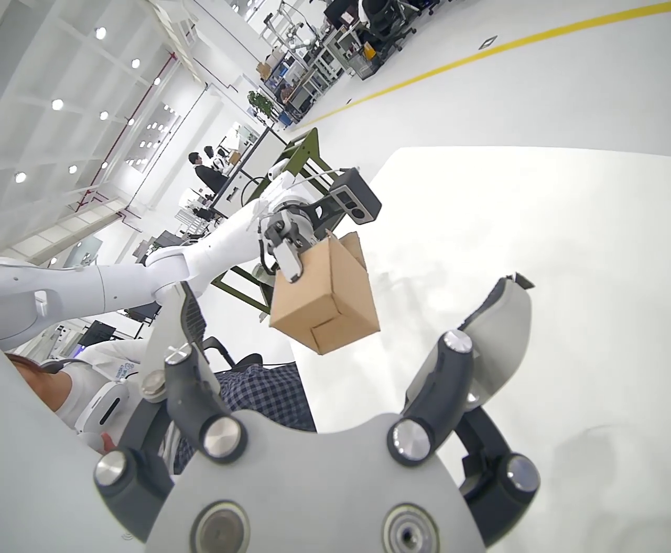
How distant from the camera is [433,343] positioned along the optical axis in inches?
14.19

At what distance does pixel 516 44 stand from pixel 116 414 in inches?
108.67

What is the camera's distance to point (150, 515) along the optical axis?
0.052 meters

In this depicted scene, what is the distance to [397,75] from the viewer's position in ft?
8.657

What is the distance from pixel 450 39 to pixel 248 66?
425.8cm

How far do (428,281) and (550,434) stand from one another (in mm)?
246

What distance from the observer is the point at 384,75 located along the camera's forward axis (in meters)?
2.914

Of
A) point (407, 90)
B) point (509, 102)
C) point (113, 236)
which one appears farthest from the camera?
point (113, 236)

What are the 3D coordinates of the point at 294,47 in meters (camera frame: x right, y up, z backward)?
(-0.674, 4.043, -4.308)

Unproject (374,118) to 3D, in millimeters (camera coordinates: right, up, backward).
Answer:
(441, 1559, -2521)

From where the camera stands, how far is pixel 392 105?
92.63 inches

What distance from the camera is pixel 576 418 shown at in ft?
0.695

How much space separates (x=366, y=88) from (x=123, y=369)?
3797mm

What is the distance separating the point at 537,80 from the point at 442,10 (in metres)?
2.373

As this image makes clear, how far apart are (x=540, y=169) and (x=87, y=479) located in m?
0.719

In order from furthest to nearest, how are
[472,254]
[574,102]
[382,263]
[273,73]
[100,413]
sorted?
[273,73] → [574,102] → [100,413] → [382,263] → [472,254]

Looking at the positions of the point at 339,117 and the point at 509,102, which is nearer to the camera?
the point at 509,102

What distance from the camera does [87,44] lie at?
3.517 m

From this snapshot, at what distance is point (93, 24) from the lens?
11.090ft

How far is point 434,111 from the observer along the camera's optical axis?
178.9 centimetres

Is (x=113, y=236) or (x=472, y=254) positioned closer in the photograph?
(x=472, y=254)

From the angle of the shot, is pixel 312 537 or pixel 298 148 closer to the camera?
pixel 312 537

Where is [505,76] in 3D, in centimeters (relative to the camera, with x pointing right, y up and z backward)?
(107.5, 118.9, -142.2)
